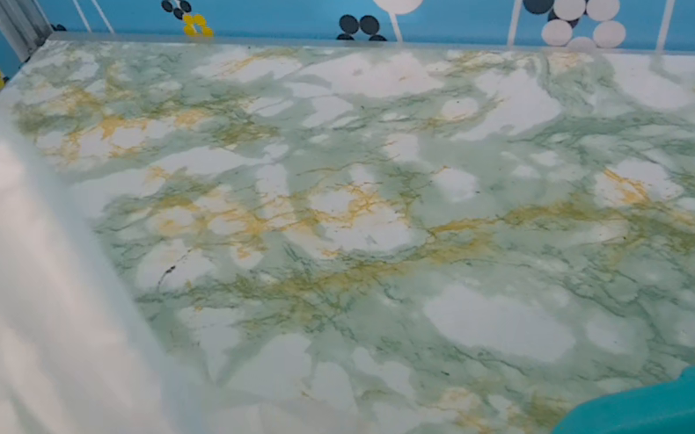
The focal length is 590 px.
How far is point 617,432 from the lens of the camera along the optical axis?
21.2cm

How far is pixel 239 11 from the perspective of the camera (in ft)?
1.98

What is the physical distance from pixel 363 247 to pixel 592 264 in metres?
0.14

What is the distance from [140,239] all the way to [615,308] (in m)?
0.33

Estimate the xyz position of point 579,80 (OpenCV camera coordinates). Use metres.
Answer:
(0.178, -0.101, 0.460)

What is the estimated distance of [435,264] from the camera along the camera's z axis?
1.267ft

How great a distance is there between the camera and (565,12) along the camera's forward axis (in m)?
0.50

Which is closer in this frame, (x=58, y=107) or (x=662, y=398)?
(x=662, y=398)

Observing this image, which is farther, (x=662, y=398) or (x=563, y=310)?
(x=563, y=310)

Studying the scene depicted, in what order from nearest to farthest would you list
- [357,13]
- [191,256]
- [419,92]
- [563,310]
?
[563,310] → [191,256] → [419,92] → [357,13]

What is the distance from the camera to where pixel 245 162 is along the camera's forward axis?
0.47 meters

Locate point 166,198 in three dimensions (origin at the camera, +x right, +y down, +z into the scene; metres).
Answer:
(-0.146, -0.015, 0.469)

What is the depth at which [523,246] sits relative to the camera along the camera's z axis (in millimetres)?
383

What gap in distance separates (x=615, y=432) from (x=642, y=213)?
0.21 metres

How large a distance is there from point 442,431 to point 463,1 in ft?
1.15

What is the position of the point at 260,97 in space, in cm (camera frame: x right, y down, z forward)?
(-7.8, -10.3, 52.3)

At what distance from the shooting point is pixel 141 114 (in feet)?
1.78

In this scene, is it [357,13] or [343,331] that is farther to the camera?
[357,13]

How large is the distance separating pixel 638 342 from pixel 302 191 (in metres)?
0.24

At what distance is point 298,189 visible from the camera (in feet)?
1.47

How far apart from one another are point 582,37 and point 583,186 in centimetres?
17.3

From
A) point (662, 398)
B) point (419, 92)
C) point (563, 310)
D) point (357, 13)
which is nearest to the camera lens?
point (662, 398)

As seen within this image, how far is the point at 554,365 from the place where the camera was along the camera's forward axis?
33.6 cm
